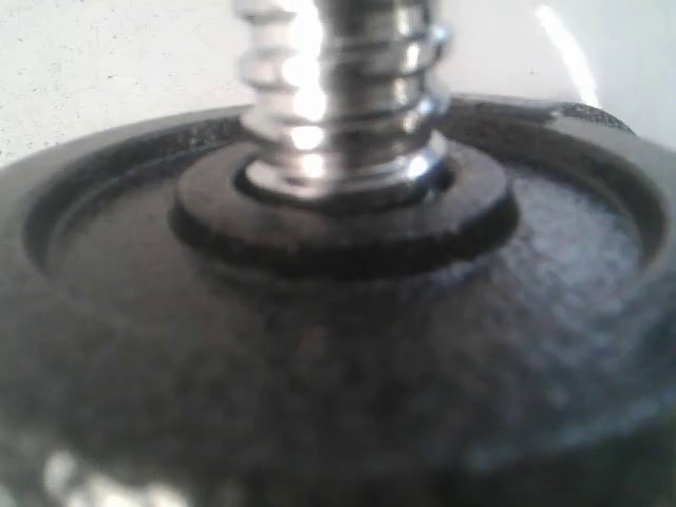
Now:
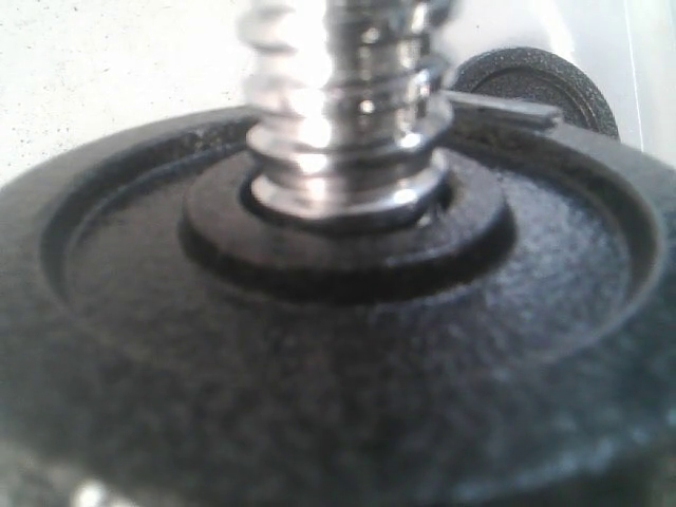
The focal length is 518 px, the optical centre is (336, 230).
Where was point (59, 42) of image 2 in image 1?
[57, 38]
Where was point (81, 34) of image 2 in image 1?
[85, 30]
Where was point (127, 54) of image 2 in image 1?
[136, 61]
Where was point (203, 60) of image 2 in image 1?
[224, 78]
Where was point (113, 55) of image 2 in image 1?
[120, 60]
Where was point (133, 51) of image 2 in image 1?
[144, 58]
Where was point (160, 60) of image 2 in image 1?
[174, 73]
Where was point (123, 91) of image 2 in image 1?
[127, 104]
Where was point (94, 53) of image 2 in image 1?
[98, 55]
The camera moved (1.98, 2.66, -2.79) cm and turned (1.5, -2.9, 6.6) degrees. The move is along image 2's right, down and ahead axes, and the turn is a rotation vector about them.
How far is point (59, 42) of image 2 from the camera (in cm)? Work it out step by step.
Match in image 1: (57, 38)
Lens distortion: small
With the camera's turn undone = (57, 38) rotated by (-1.5, 2.9, -6.6) degrees = (74, 89)
Parallax in y = 89 - 42 = 47 px
Pixels from centre = 89 - 230 = -141 px
Depth = (focal length * move down - pixels from centre * move ahead) / parallax = (518 * 2.66 - (-141) * (-2.79)) / 47 = (1377.88 - 393.39) / 47 = 984.49 / 47 = 20.9 cm
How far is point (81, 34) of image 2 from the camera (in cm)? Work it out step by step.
Match in image 1: (85, 30)
Lens distortion: small
With the camera's turn undone = (85, 30) rotated by (-1.5, 2.9, -6.6) degrees = (99, 77)
Parallax in y = 77 - 34 = 43 px
Pixels from centre = 77 - 230 = -153 px
Depth = (focal length * move down - pixels from centre * move ahead) / parallax = (518 * 2.66 - (-153) * (-2.79)) / 43 = (1377.88 - 426.87) / 43 = 951.01 / 43 = 22.1 cm
